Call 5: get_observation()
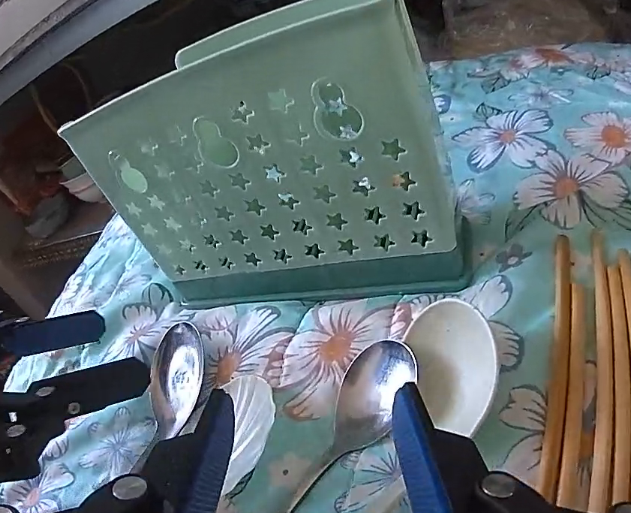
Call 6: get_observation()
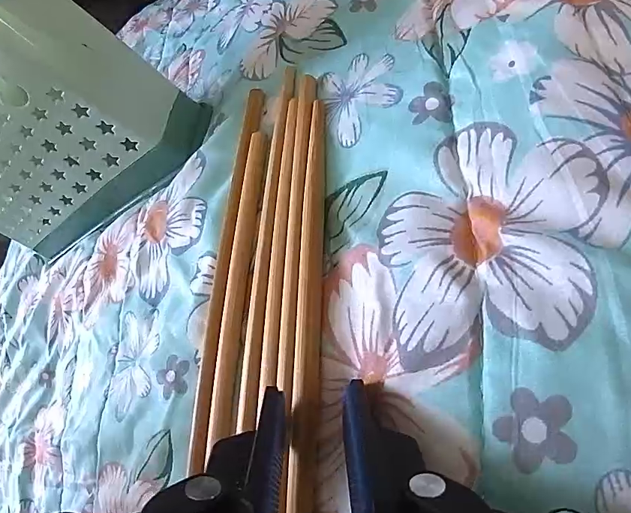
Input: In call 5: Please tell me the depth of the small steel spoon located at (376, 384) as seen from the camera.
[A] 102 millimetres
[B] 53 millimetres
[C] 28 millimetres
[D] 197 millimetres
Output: [D]
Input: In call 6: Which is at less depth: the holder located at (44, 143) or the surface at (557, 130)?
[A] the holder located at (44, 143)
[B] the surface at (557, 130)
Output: [B]
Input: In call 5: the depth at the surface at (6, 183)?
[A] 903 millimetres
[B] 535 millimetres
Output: [A]
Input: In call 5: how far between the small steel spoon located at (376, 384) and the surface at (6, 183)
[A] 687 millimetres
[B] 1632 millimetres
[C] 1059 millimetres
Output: [C]
